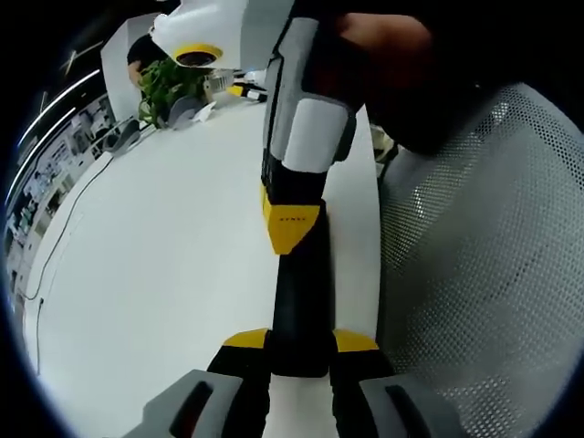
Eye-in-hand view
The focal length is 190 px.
Q1. Roughly how far is the surface at (420, 359) from the surface at (255, 323) in the actual scene? Reply in plain English.
A1. approx 4.6 in

Q2. How much distance separates the camera from the surface at (255, 323)? Reply in plain English.
A2. Depth: 5.0 in.

Q3. Can you tell me whether the surface at (380, 294) or the surface at (420, 359) is closer to the camera? Reply in plain English.
A3. Looks like the surface at (420, 359).

